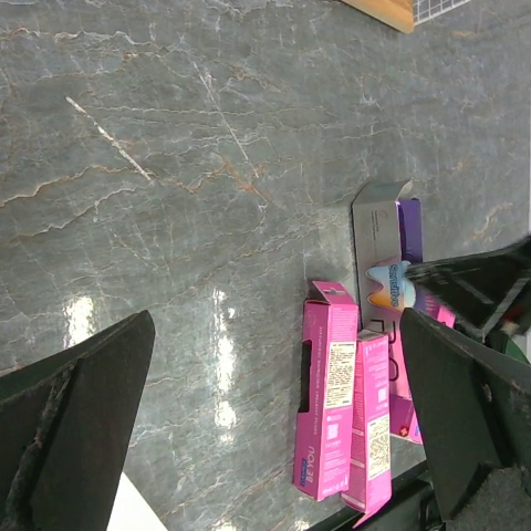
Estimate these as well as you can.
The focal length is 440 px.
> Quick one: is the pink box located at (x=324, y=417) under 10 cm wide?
Yes
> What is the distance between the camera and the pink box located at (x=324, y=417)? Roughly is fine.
Roughly 35 cm
